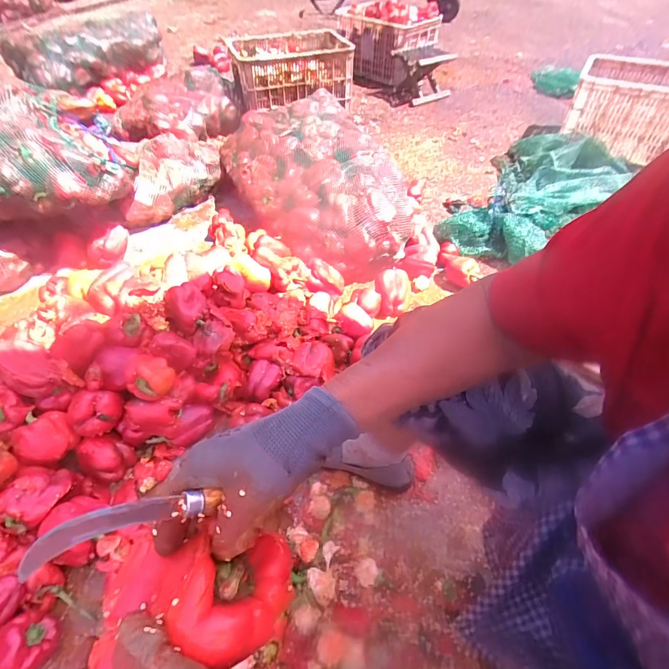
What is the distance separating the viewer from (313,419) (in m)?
0.278

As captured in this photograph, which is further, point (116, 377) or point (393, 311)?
point (393, 311)

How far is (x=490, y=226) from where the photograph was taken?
3.996 ft

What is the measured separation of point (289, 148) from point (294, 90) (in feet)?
2.974

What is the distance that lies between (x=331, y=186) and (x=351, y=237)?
0.174m

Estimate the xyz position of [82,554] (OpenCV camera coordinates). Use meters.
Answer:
(-0.426, 0.372, 0.654)

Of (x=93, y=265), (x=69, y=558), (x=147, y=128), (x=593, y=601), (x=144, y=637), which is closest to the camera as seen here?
(x=144, y=637)

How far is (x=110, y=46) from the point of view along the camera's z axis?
2035 mm

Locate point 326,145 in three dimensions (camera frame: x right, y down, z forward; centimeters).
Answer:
(-2.6, -60.3, 123.5)

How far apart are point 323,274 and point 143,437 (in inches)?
22.72

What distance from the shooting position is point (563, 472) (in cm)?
37.7

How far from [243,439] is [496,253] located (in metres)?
1.158

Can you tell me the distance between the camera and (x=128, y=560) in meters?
0.302

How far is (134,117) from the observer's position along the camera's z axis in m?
1.602

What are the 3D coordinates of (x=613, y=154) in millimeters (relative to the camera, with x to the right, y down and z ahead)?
(1148, -740, 1592)

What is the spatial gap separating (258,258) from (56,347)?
1.678ft

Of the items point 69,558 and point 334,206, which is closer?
point 69,558

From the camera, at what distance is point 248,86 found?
174.2 cm

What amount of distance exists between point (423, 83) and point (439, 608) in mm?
2479

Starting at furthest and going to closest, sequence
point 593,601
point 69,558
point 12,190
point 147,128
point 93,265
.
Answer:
point 147,128, point 93,265, point 12,190, point 69,558, point 593,601

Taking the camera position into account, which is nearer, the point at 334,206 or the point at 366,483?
the point at 366,483

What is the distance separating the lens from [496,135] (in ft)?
6.254

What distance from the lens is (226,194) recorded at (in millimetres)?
1480
